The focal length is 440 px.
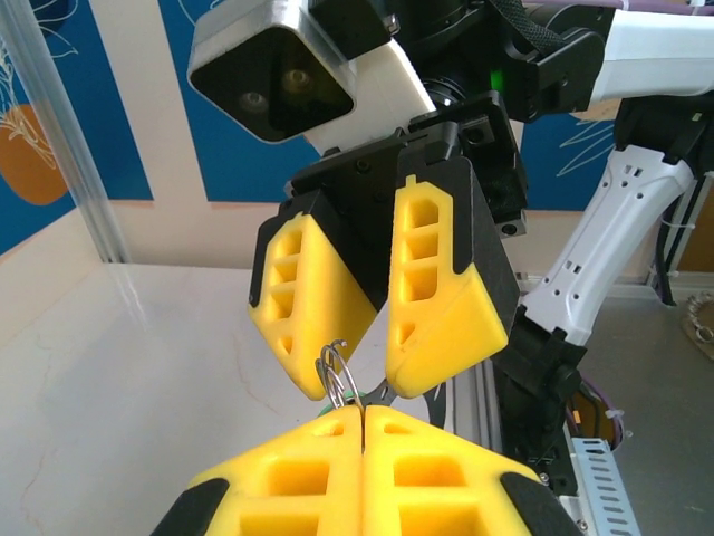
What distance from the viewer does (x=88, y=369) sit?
641mm

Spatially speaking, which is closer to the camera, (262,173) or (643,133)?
(643,133)

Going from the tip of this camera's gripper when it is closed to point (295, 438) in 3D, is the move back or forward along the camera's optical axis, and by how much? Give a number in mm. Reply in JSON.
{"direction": "back", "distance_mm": 17}

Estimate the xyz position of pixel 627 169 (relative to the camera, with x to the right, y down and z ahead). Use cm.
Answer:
(25.5, -9.3, 41.0)

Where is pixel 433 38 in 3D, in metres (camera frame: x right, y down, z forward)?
(0.034, -0.102, 0.195)

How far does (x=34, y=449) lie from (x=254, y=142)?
0.529m

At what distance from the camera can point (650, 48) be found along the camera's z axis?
0.291 m

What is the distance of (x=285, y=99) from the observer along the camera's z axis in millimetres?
143

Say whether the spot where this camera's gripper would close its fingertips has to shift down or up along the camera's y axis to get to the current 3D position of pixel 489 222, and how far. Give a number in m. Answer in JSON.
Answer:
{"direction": "up", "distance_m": 0.049}

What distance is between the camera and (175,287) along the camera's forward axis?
2.650 ft

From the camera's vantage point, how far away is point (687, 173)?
1.273 feet

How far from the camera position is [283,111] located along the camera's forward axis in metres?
0.148

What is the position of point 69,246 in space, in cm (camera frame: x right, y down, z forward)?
(-54.1, -4.0, 81.6)

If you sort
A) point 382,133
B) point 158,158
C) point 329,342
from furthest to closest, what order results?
point 158,158 > point 382,133 > point 329,342

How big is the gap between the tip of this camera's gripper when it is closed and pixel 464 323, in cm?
4.3

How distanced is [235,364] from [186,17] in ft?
1.714

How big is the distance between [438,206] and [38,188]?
84.5 centimetres

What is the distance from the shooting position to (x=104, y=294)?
31.45 inches

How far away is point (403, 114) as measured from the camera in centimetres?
16.7

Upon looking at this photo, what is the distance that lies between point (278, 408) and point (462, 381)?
0.807 ft

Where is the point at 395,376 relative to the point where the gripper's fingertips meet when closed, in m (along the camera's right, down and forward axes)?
(0.008, -0.006, 0.023)

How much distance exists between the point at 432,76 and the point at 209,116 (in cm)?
60.9

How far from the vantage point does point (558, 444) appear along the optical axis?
488mm

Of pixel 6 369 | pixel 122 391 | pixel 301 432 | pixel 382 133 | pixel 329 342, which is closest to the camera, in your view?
pixel 301 432

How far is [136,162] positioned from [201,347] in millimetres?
379

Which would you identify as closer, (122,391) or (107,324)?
(122,391)

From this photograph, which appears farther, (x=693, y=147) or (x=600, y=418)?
(x=600, y=418)
